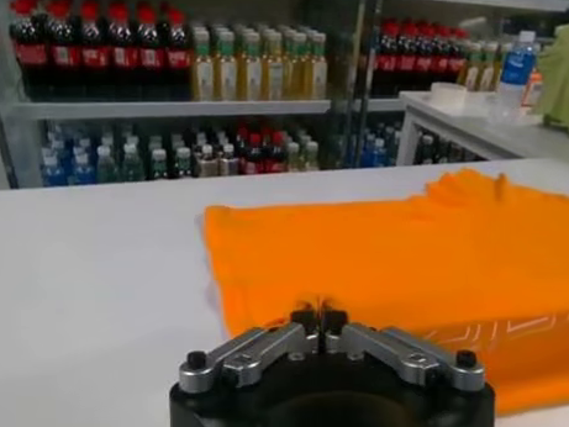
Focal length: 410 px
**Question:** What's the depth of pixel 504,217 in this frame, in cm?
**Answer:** ~50.2 cm

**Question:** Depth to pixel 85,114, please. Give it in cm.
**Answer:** ~109.2 cm

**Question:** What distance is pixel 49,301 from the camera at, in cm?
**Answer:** ~33.1 cm

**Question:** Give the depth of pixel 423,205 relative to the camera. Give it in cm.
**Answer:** ~51.9 cm

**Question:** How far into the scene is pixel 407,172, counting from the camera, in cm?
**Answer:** ~62.6 cm

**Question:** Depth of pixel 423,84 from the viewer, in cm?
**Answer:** ~143.3 cm

